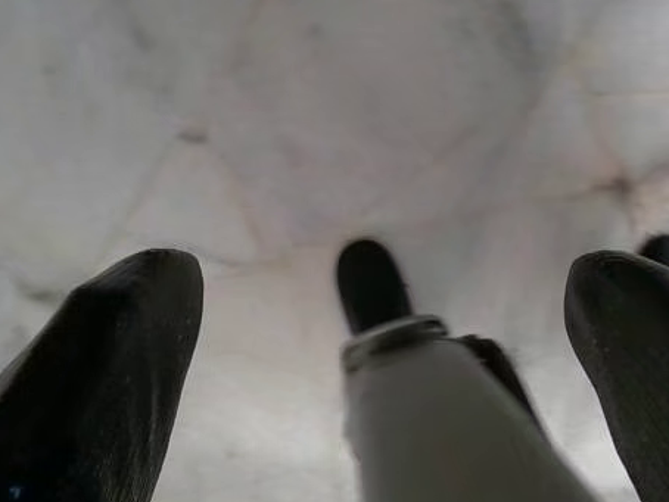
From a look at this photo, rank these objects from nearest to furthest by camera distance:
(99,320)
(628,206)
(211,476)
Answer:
(99,320) < (628,206) < (211,476)

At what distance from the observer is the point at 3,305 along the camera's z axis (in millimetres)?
721

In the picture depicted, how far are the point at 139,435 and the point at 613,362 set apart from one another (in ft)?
0.216

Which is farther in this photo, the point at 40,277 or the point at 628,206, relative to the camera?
the point at 40,277

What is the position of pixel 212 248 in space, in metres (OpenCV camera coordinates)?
(-0.137, -0.004, 0.682)

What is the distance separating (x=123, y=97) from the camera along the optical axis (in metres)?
0.691

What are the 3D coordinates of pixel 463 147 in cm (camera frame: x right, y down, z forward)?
(14.0, -11.2, 64.5)

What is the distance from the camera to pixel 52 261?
2.328 ft

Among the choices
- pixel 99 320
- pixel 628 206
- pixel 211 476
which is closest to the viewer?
pixel 99 320

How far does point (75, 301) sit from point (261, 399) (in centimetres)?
63.5

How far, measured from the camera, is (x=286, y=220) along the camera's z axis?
0.670 metres

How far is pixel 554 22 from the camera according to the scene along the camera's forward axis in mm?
628

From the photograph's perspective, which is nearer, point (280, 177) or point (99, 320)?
point (99, 320)

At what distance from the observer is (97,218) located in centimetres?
69.8

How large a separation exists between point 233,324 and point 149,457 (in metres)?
0.616

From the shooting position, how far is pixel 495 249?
64.7cm

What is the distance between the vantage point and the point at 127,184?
691 mm

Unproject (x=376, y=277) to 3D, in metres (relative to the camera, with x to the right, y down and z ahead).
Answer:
(0.045, 0.028, 0.643)

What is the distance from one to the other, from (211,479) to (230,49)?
491mm

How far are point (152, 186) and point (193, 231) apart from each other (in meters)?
0.071

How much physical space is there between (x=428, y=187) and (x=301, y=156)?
14.4cm

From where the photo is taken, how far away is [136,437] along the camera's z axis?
0.236 feet
